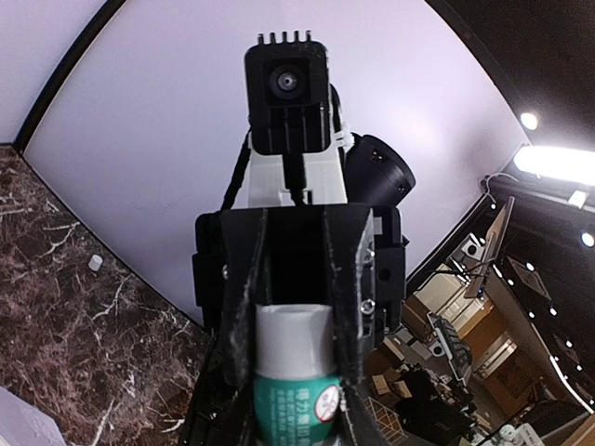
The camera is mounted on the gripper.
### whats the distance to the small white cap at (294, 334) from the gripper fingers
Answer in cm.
3 centimeters

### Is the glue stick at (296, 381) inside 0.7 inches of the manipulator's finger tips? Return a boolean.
false

